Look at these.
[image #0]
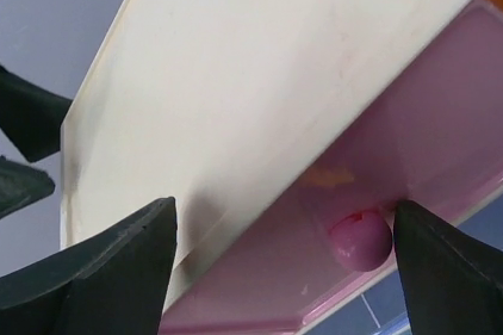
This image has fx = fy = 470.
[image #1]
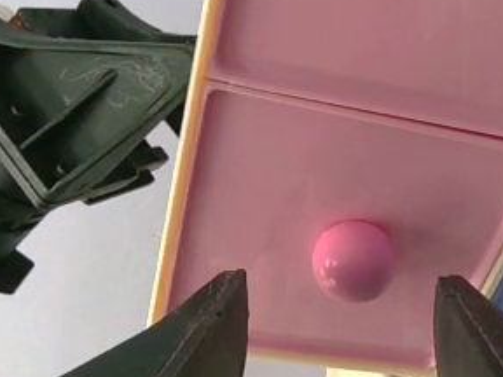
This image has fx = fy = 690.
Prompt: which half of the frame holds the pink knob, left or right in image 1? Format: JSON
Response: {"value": "right"}

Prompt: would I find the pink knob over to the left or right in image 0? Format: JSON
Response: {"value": "right"}

